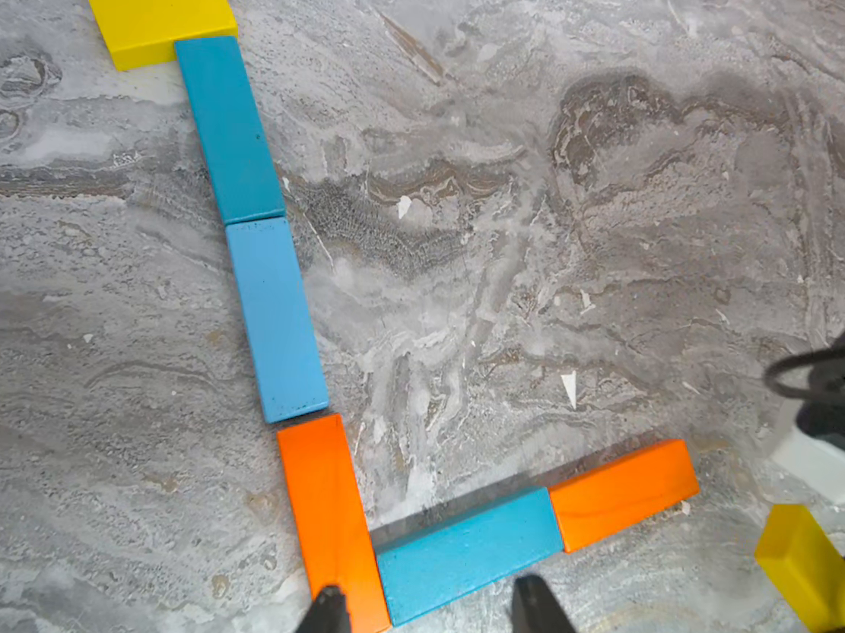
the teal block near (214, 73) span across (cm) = 2.7
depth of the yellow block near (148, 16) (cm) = 24.0
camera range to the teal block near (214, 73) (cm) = 24.4
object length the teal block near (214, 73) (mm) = 89
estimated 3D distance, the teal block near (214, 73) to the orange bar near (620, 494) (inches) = 11.0
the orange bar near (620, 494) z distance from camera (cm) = 26.3
